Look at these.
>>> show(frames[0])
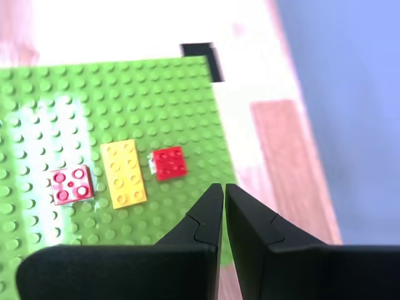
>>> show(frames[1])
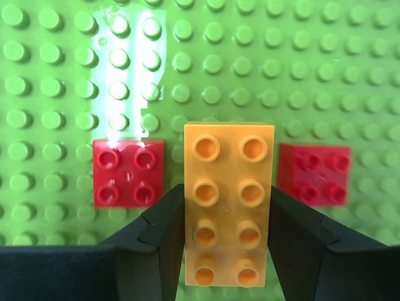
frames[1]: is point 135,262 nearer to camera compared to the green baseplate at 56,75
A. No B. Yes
B
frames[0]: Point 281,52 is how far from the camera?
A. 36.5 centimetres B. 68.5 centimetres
A
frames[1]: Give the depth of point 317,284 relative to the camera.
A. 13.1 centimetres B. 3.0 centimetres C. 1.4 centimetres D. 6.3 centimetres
D
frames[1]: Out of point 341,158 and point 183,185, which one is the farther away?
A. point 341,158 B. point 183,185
A
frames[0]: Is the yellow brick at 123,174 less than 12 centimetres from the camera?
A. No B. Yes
A
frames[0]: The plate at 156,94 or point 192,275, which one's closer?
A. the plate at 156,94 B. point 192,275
B
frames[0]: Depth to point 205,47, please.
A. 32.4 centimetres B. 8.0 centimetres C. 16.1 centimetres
A
